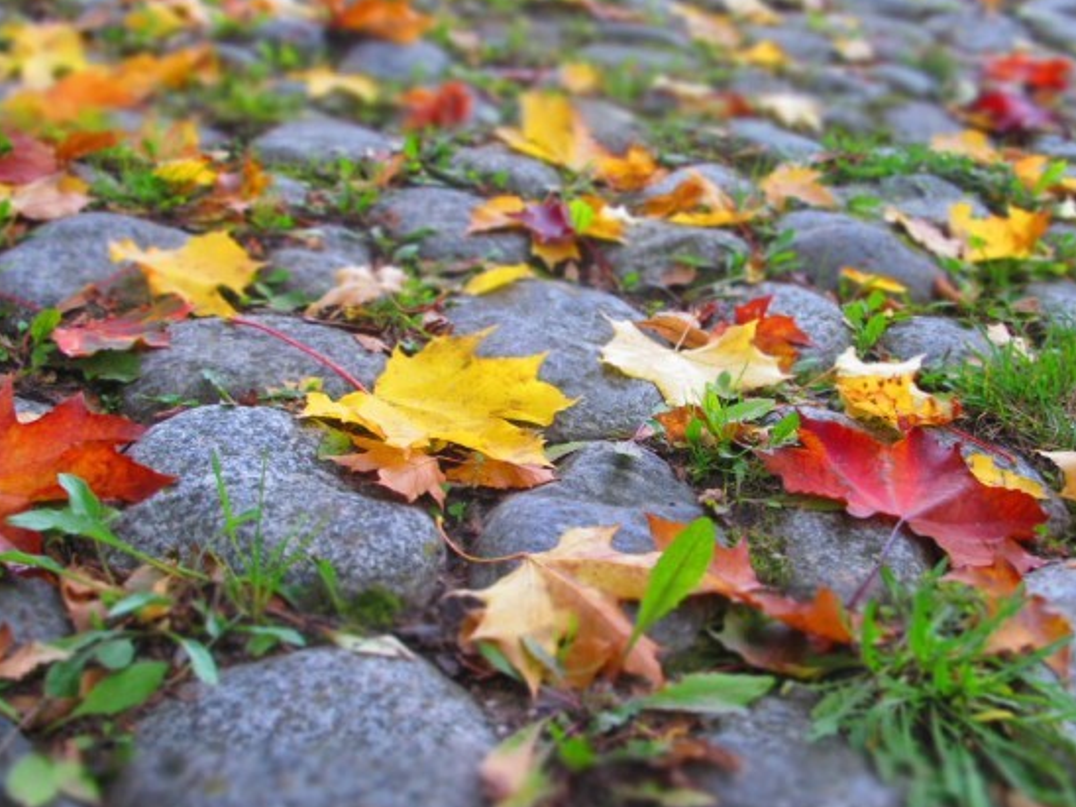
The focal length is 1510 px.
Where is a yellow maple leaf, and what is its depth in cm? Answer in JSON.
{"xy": [454, 401], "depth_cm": 71.6}
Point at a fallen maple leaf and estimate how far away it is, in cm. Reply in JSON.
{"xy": [910, 487], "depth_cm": 67.9}
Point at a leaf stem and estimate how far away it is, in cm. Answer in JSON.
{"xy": [305, 350], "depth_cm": 75.3}
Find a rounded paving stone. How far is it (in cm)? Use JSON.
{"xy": [332, 804], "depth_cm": 54.5}
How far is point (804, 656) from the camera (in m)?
0.610
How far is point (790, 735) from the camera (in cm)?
57.5
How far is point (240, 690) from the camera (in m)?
0.584
